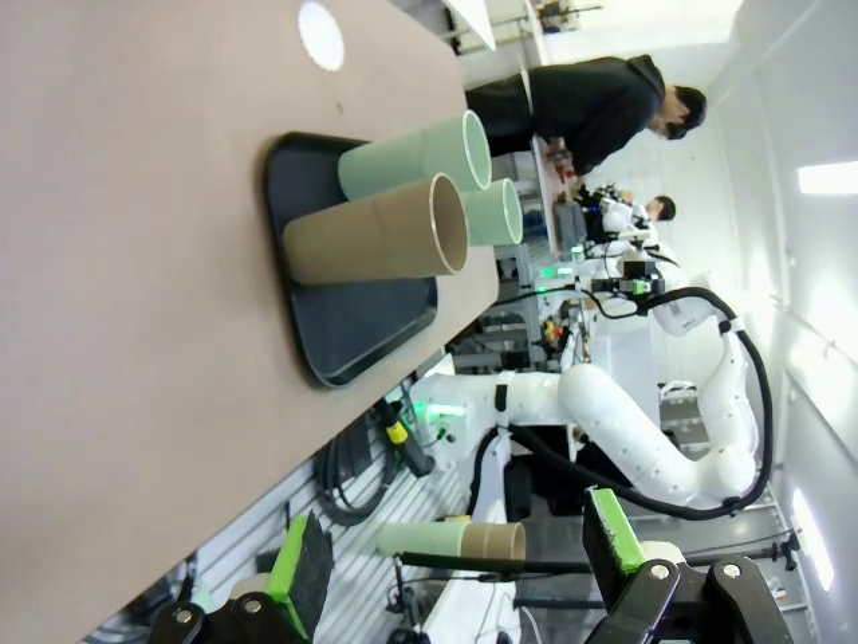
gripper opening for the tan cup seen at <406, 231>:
6.9 cm
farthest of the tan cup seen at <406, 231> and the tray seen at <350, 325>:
The tray
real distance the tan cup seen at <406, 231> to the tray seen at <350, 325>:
19.0 cm
